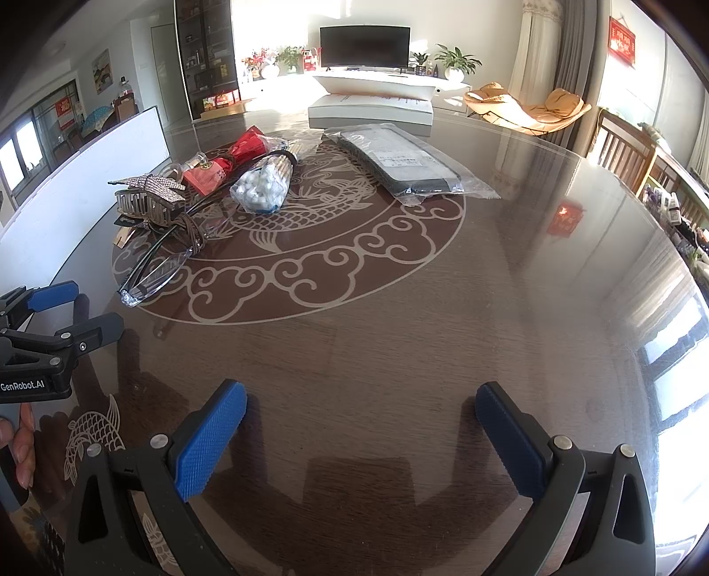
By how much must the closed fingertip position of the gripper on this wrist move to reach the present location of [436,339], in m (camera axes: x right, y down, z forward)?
(0.038, -0.019, 0.004)

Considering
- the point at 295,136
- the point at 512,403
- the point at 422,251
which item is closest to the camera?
the point at 512,403

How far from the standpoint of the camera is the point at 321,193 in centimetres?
21.5

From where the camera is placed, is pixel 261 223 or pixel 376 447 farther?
pixel 261 223

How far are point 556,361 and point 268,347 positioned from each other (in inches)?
6.21

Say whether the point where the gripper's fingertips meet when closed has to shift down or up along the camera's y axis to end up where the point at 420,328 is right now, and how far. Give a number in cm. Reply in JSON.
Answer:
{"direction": "up", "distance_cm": 2.4}

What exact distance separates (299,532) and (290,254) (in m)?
0.15

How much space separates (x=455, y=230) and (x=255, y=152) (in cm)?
23.4

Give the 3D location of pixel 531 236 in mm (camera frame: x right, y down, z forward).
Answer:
(141, -55, 188)

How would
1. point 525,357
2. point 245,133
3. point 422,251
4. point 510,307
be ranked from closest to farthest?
1. point 525,357
2. point 510,307
3. point 422,251
4. point 245,133

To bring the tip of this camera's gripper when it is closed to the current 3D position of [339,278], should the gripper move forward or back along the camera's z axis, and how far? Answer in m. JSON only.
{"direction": "forward", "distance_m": 0.027}

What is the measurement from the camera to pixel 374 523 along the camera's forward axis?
8.3 centimetres

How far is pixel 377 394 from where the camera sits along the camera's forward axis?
0.384 feet

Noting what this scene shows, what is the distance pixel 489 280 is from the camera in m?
0.16

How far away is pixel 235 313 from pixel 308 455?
86 millimetres

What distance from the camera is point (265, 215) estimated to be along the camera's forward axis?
197mm

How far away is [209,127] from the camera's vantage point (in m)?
0.42

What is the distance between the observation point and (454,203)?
0.21 m

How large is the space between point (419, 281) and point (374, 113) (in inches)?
14.06

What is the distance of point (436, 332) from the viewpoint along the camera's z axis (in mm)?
136

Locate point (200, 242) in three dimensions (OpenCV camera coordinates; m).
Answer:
(-0.115, -0.045, 0.172)

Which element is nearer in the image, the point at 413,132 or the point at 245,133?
the point at 245,133

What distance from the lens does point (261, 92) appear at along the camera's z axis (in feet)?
7.11

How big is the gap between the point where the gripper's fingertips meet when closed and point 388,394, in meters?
0.02

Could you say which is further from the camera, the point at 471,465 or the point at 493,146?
the point at 493,146

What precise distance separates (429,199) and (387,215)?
0.150ft

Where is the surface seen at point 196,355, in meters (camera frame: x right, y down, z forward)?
(-0.087, 0.027, 0.126)
